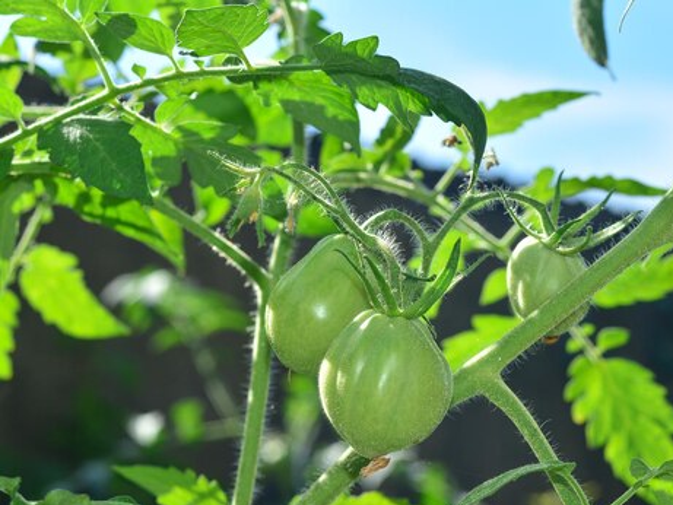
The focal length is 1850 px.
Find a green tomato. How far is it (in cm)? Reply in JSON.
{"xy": [384, 384], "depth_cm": 55.9}
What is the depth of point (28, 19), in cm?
59.5
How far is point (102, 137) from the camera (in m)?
0.565
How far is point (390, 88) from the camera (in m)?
0.556
